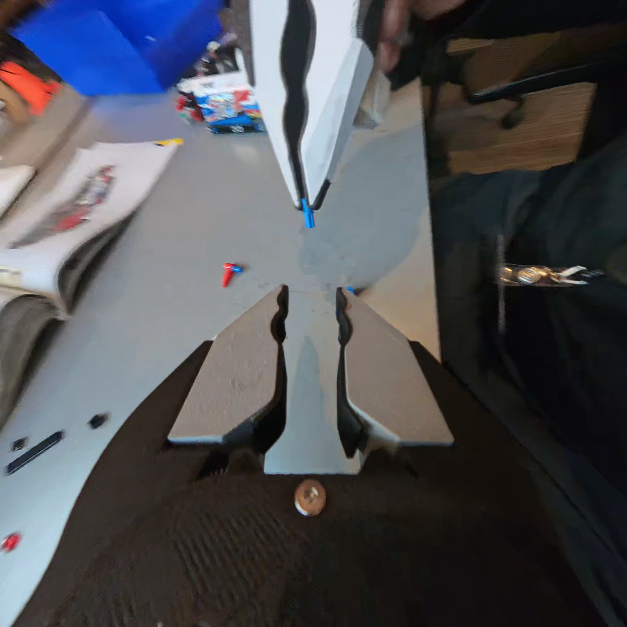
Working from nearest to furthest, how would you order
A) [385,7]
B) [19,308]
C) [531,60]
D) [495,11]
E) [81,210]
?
[385,7], [495,11], [19,308], [531,60], [81,210]

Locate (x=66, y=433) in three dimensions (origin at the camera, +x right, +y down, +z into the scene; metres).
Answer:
(-0.197, 0.096, 0.210)

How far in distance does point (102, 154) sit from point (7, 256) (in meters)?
0.210

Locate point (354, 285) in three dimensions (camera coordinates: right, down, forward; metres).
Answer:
(0.031, -0.021, 0.198)

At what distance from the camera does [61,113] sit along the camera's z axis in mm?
532

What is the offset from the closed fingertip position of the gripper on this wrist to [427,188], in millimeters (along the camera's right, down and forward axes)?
(94, -88, 64)

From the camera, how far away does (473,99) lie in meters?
0.274

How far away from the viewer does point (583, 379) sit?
0.532 feet

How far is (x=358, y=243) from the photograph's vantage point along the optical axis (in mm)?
213

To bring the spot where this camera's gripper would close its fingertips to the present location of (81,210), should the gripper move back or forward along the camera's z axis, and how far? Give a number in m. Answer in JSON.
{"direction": "forward", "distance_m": 0.182}

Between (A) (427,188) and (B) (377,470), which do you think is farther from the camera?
(A) (427,188)

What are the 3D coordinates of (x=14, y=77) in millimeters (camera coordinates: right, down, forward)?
(-2121, -1678, 1868)

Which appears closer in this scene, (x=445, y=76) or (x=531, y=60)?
(x=531, y=60)

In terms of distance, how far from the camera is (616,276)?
0.150 m

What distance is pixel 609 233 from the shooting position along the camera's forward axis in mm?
157

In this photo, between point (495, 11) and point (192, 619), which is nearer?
point (192, 619)

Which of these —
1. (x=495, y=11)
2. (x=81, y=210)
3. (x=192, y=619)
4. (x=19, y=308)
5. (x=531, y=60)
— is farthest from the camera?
(x=81, y=210)

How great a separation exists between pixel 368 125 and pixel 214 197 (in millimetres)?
201

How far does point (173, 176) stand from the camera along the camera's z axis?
1.069 ft

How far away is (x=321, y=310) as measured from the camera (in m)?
0.197

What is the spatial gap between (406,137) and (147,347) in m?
0.301

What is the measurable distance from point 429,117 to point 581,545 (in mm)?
1373

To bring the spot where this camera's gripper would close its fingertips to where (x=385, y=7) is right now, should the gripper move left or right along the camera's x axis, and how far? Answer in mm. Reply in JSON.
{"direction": "right", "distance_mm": 35}

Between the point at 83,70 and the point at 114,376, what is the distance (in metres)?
0.588

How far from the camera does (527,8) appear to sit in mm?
204

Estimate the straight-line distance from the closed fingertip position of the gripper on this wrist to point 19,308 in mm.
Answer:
270

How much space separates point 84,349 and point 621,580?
1.455 ft
